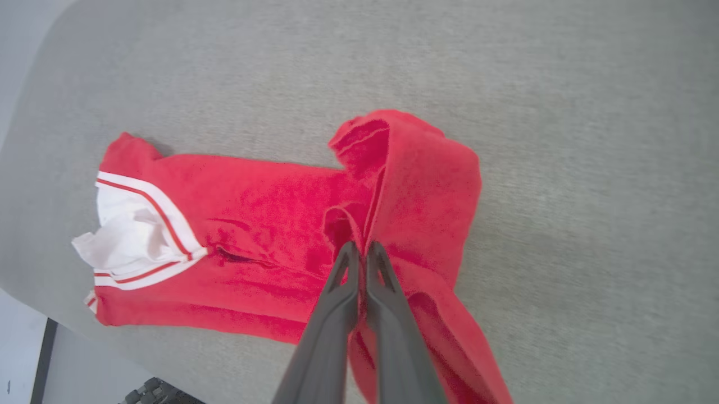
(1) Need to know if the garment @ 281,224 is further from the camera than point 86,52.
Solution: no
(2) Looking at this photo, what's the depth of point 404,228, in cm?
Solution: Its depth is about 13.4 cm.
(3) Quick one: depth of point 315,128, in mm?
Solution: It's roughly 215 mm from the lens.
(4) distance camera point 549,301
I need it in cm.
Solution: It's about 15.8 cm away.
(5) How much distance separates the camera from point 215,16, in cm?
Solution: Depth: 28.4 cm.
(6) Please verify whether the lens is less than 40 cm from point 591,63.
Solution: yes
